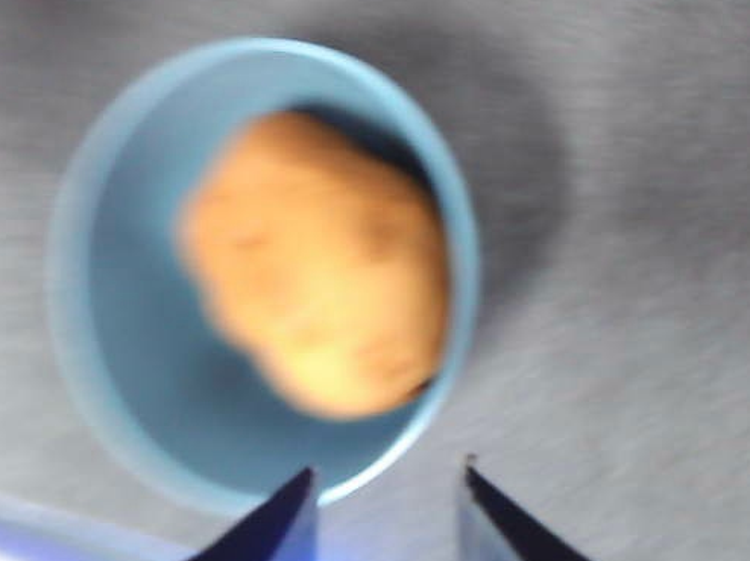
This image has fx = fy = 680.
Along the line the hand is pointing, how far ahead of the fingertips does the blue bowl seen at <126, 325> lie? Approx. 8.8 cm
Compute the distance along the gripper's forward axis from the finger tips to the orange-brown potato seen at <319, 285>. Approx. 5.5 cm
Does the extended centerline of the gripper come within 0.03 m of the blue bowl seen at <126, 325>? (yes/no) No
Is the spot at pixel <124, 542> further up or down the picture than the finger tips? Down
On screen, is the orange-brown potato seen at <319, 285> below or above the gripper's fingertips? Above
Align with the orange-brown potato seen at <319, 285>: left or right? Left
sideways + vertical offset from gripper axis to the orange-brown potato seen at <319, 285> Left: 1.9 cm, then up: 2.5 cm
